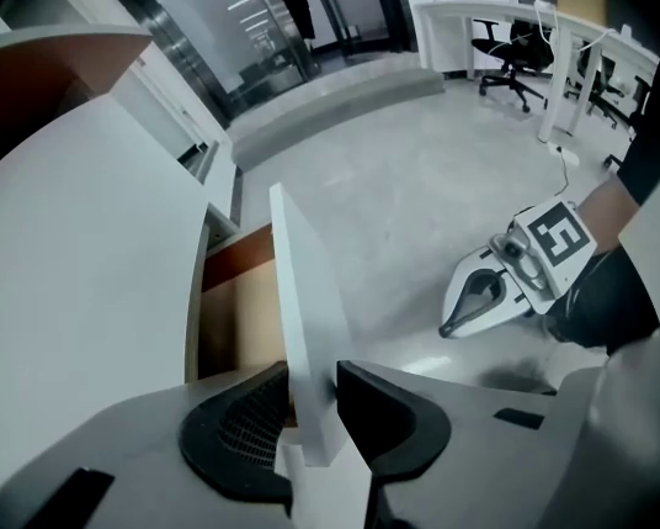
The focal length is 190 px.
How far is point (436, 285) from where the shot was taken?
0.586 meters

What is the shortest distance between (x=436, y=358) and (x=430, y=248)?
0.374 meters

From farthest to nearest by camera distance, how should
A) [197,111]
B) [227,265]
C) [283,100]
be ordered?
[283,100] > [197,111] > [227,265]

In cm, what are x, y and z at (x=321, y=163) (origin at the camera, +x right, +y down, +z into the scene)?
(-4.1, -63.5, 109.2)

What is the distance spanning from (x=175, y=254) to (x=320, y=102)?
5.730 feet

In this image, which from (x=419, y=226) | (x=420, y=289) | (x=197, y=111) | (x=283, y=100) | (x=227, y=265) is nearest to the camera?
(x=227, y=265)

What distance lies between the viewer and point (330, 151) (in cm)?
112.8

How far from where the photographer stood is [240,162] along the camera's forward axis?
4.297 ft

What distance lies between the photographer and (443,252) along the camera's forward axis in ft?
2.054

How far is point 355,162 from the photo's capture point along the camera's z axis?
999 millimetres

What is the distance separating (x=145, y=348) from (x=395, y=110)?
1734 millimetres

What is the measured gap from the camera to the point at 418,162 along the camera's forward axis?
2.829 feet

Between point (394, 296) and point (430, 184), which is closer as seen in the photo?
point (394, 296)

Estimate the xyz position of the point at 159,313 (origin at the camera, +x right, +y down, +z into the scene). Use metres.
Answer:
(-0.084, 0.024, 0.069)

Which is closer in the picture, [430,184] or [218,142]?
[430,184]

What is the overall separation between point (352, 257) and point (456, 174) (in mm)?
651

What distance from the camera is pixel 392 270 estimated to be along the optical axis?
65.7 centimetres

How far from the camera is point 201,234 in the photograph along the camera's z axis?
155 millimetres

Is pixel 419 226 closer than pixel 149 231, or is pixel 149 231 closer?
pixel 149 231

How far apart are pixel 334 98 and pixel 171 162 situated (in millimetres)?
1707

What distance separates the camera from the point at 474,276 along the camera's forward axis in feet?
0.635

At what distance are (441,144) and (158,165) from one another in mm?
1246

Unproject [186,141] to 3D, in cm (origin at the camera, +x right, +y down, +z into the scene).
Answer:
(-117.1, -105.8, 113.6)
